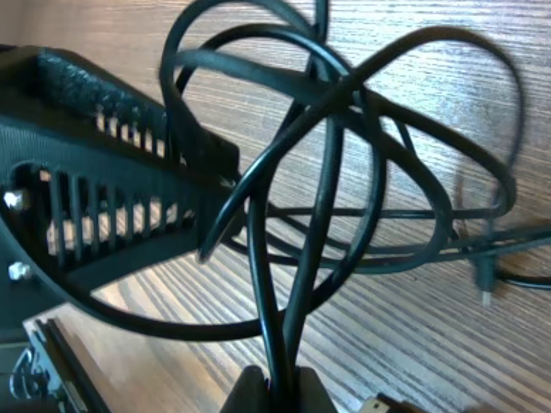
I'd like the distance from the camera to the spot at pixel (6, 256).
[A] 3 centimeters
[B] 6 centimeters
[C] 12 centimeters
Answer: [C] 12 centimeters
Range to the spot at pixel (546, 220)?
[A] 17 centimeters
[B] 10 centimeters
[C] 31 centimeters
[D] 55 centimeters
Answer: [A] 17 centimeters
Does the spot at pixel (247, 348) appear deeper in the image than the spot at pixel (450, 381)?
[A] No
[B] Yes
Answer: [B] Yes
Please tell me the depth of the spot at pixel (422, 314) as seen from the camera.
[A] 11 centimeters
[B] 20 centimeters
Answer: [B] 20 centimeters
Based on this photo, what's the distance between the spot at pixel (6, 256) and the spot at pixel (546, 220)?
[A] 10 centimeters
[B] 6 centimeters
[C] 18 centimeters
Answer: [C] 18 centimeters
